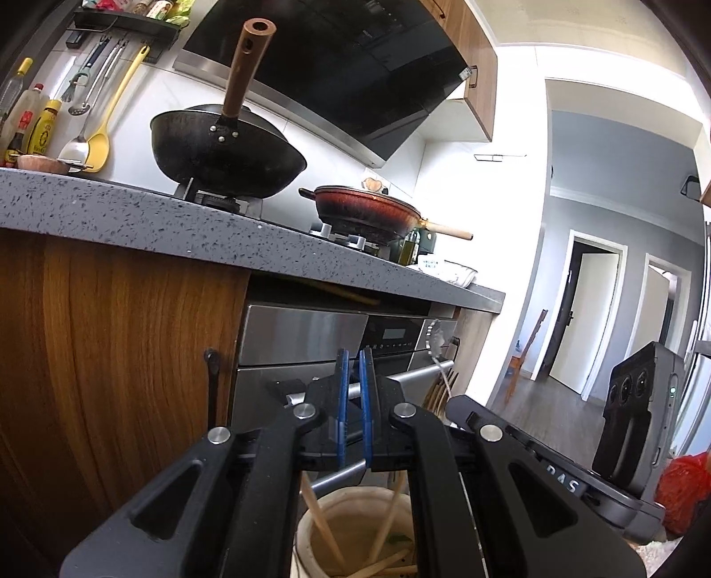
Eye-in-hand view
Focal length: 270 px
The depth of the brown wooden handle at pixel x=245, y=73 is 21.3 centimetres.
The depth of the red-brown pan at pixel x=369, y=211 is 66.7 centimetres.
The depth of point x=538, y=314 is 289.3 centimetres.
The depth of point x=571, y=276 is 293.0 centimetres.
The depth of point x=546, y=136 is 85.4 centimetres.
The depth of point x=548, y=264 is 286.4 centimetres.
